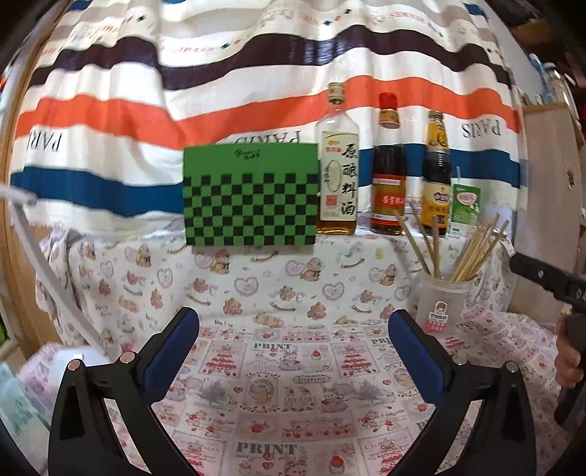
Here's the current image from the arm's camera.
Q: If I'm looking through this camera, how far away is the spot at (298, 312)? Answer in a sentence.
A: Seen from the camera, the spot at (298, 312) lies at a depth of 34.2 cm.
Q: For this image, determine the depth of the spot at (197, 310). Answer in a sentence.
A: In this image, the depth of the spot at (197, 310) is roughly 32.3 cm.
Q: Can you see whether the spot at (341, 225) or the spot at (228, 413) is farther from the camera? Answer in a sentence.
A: Measured from the camera, the farther of the spot at (341, 225) and the spot at (228, 413) is the spot at (341, 225).
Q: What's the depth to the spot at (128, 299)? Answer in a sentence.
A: The range from the camera to the spot at (128, 299) is 31.0 cm.
